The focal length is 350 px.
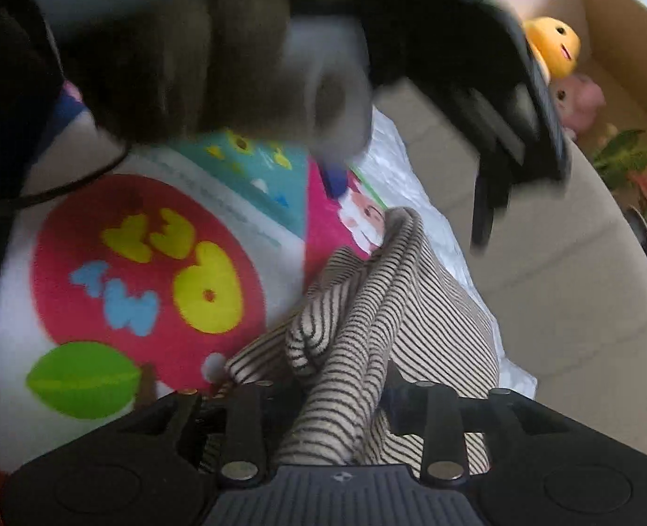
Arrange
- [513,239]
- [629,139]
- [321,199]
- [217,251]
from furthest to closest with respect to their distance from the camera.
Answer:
[629,139] > [513,239] > [321,199] > [217,251]

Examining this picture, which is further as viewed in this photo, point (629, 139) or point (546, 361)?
point (629, 139)

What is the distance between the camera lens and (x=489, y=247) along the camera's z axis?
581 mm

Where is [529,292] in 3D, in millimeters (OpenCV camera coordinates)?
(350, 45, 526)

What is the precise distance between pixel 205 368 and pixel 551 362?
557 mm

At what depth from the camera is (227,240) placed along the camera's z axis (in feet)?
0.655

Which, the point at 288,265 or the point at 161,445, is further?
the point at 288,265

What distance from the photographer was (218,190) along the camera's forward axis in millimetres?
216

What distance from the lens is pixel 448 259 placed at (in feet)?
1.764

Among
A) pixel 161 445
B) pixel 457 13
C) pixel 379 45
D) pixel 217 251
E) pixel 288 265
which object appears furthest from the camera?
pixel 288 265

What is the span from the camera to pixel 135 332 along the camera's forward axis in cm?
12.9

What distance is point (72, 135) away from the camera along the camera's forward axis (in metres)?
0.146

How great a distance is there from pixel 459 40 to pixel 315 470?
129 millimetres

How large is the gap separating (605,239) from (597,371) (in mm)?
224

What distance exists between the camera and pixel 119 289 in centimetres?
13.2

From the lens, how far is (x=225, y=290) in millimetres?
179

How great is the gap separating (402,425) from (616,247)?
584 mm

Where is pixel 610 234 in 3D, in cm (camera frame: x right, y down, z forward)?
(48.4, -5.8, 45.2)

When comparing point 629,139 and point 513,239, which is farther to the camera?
point 629,139

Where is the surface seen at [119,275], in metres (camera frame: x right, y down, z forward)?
(-0.089, 0.004, 0.136)

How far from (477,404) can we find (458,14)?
0.121 m

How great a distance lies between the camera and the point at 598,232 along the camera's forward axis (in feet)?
1.527
